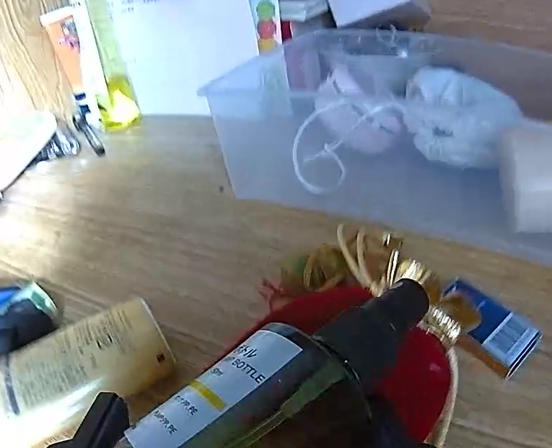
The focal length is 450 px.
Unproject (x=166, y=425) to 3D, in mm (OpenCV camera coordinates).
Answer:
(-22, 41, 83)

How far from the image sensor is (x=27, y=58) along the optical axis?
0.40 meters

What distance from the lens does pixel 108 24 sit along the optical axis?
0.38 meters

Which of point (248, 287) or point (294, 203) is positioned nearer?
point (248, 287)

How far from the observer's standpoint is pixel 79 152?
0.39 meters

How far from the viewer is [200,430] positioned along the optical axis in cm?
8.2

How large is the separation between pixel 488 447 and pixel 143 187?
27.0 centimetres

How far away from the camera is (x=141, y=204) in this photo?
292 mm

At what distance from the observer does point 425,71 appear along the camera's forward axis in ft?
0.86

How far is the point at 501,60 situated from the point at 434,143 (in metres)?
0.15

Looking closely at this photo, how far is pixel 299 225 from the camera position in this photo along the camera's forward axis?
24.8 cm

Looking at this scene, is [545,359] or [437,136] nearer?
[545,359]

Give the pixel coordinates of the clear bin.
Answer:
(462, 202)

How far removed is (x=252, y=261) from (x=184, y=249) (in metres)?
0.04

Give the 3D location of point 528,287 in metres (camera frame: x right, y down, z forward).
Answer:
(0.122, 0.026, 0.188)

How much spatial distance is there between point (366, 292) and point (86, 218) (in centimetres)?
21.2

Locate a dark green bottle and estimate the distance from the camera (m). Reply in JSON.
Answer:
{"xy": [246, 425], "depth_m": 0.083}

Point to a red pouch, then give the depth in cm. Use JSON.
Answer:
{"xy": [419, 367], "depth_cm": 13.6}

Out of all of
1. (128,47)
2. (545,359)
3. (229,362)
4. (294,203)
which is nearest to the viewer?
(229,362)

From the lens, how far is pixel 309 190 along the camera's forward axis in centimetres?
24.7

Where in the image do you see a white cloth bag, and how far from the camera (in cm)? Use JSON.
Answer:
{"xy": [454, 115], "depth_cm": 17.8}
